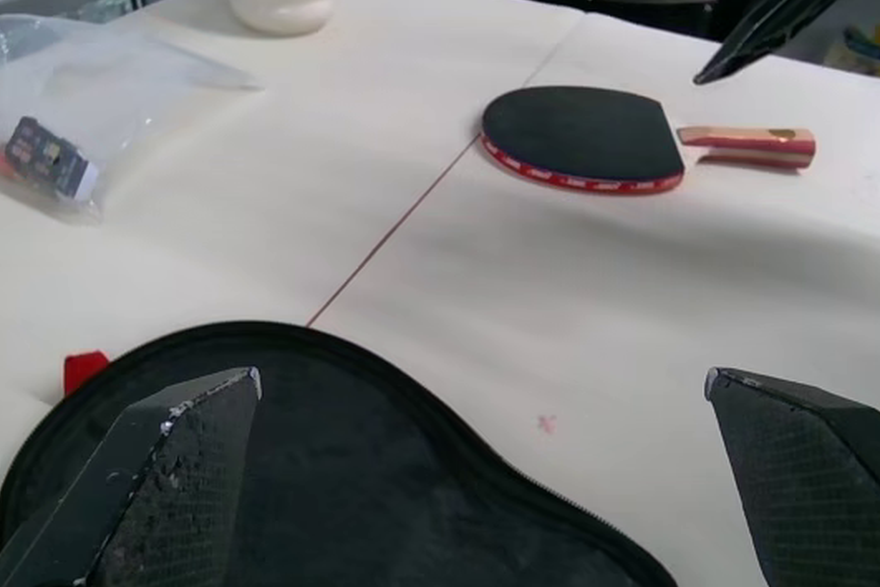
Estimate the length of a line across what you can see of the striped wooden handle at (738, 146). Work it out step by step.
Actual size ≈ 9.6 cm
Opposite edges: (684, 145), (813, 149)
Size in pixels = √((813 - 684)² + (149 - 145)²) = 129 px
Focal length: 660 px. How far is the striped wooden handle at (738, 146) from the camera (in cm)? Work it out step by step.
Depth = focal length × actual size / size in pixels = 660 × 9.6 / 129 = 49.1 cm
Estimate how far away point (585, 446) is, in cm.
30.2
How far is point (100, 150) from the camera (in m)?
0.413
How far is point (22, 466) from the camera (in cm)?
26.4
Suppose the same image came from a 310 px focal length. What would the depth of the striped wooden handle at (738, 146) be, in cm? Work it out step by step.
Depth = focal length × actual size / size in pixels = 310 × 9.6 / 129 = 23.1 cm
